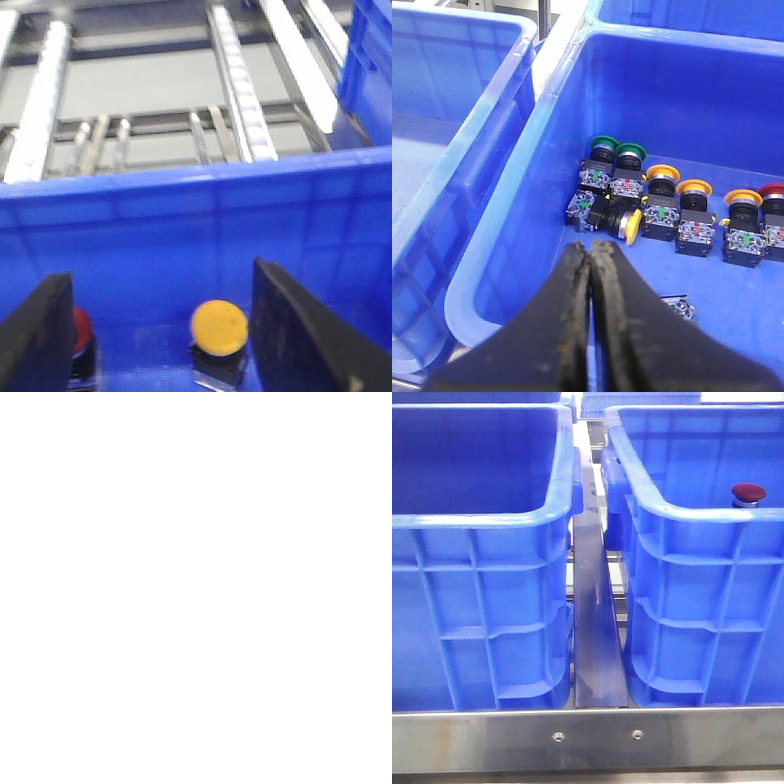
Query: Which is more close to camera, point [22, 262] or point [57, 274]?
Result: point [57, 274]
Query: In terms of depth, which comes first from the camera: the yellow button at [219, 328] or point [331, 139]?
Result: the yellow button at [219, 328]
Query: So how far away from us is the blue crate at [136, 213] in this picture (cm)? Roughly is fine. Spell it out.
Result: thirty-four centimetres
Query: which is nearer, point [229, 290] or point [20, 231]
Result: point [20, 231]
Query: Where along the depth axis is point [384, 152], counting from the camera (cm)? Roughly is fine. Spell it out.
Result: thirty-four centimetres
Query: At what distance from the camera does point [208, 174] appear (cm)? Roughly is fine. Spell it out.
Result: thirty-three centimetres
